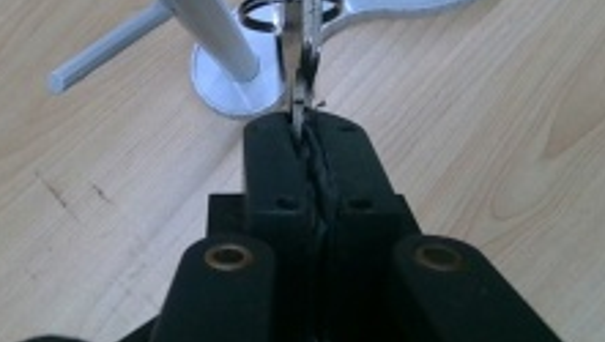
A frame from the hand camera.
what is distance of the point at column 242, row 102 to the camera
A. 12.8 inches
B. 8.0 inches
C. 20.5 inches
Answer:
A
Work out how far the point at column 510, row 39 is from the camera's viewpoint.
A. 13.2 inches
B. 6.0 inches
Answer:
A
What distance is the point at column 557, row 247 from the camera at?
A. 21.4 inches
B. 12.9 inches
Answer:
B
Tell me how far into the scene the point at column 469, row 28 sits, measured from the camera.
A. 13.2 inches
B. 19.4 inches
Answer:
A
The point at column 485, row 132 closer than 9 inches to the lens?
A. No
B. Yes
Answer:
A
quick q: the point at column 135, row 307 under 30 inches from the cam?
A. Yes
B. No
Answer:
A
